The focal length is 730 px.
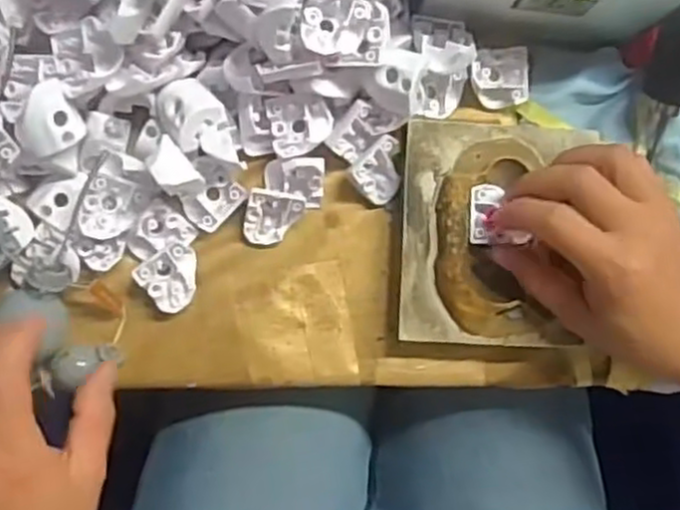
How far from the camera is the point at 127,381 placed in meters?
0.38

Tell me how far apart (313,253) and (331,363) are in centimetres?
6.0

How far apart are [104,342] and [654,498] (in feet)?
2.36

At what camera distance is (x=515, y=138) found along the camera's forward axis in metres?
0.39

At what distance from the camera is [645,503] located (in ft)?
2.84

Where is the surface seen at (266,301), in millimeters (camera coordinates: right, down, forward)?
(-39, 25, 393)

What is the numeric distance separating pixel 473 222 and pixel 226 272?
0.434 ft

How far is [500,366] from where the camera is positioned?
1.312ft

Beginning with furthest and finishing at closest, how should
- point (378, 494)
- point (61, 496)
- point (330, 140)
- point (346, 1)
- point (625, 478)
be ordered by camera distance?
1. point (625, 478)
2. point (378, 494)
3. point (330, 140)
4. point (346, 1)
5. point (61, 496)

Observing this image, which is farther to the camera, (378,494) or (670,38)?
(378,494)

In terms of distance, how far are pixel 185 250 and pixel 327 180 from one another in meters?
0.09

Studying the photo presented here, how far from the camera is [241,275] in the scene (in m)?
0.39

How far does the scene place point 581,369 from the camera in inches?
15.98

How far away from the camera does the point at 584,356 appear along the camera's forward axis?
1.327ft

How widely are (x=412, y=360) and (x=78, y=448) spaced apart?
0.17 metres

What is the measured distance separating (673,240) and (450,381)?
0.450 feet

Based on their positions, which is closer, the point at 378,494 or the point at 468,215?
the point at 468,215

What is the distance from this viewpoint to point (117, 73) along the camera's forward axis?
1.162 ft

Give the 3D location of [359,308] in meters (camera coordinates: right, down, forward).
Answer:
(0.011, 0.029, 0.400)

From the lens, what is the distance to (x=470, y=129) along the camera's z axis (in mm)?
385

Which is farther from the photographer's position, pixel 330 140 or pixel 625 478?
pixel 625 478

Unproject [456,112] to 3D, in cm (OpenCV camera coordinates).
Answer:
(6.5, -8.0, 40.8)

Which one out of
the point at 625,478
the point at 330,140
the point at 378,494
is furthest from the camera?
the point at 625,478
